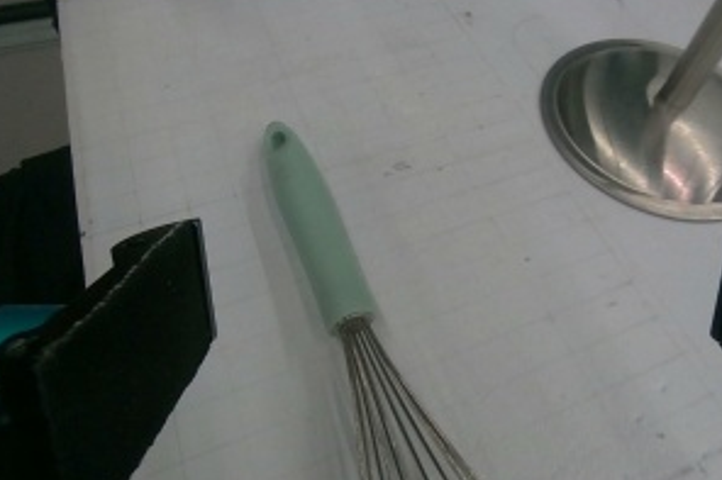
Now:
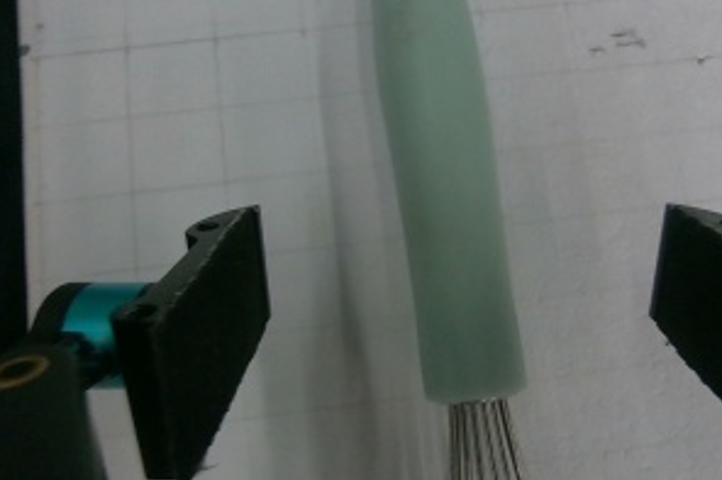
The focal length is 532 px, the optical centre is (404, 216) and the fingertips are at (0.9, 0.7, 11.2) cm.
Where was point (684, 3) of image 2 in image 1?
[425, 146]
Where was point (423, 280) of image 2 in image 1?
[314, 276]
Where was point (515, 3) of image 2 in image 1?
[342, 162]
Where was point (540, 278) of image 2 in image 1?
[385, 281]
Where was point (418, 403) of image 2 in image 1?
[329, 356]
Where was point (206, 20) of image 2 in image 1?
[182, 200]
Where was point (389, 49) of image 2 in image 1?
[279, 186]
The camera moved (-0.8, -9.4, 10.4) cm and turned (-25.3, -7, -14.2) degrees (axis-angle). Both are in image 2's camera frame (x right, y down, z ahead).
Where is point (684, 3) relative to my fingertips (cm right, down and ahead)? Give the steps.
Same point in image 1: (425, 146)
Lens distortion: small
Without the rotation = (425, 146) rotated by (25.3, 7, 14.2) degrees = (554, -109)
Parallax in x = 554 - 684 = -130 px
Pixels from centre = 554 - 404 = 150 px
Depth = (focal length × move right - pixels from centre × move ahead) / parallax = (532 × (-0.8) - 150 × 10.4) / (-130) = (-425.6 - 1560) / (-130) = -1985.6 / (-130) = 15.3 cm
Right of the camera = (x - centre x) × depth / focal length = (684 - 404) × 15.3 / 532 = 8.1 cm
Down from the camera = (y - centre y) × depth / focal length = (3 - 216) × 15.3 / 532 = -6.1 cm
Offset = (right, down, depth) - fingertips = (8.1, -6.1, 15.3) - (0.9, 0.7, 11.2) = (7.2, -6.8, 4.1) cm
Between the fingers? no
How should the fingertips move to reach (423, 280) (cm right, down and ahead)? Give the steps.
Same point in image 1: (314, 276)
Lens distortion: small
Without the rotation = (314, 276) rotated by (25.3, 7, 14.2) degrees = (395, 20)
Parallax in y = 20 - 280 = -260 px
Pixels from centre = 20 - 216 = -196 px
Depth = (focal length × move down - pixels from centre × move ahead) / parallax = (532 × (-9.4) - (-196) × 10.4) / (-260) = (-5000.8 - (-2038.4)) / (-260) = -2962.4 / (-260) = 11.4 cm
Right of the camera = (x - centre x) × depth / focal length = (423 - 404) × 11.4 / 532 = 0.4 cm
Down from the camera = (y - centre y) × depth / focal length = (280 - 216) × 11.4 / 532 = 1.4 cm
Offset = (right, down, depth) - fingertips = (0.4, 1.4, 11.4) - (0.9, 0.7, 11.2) = (-0.5, 0.7, 0.2) cm
Between the fingers? yes
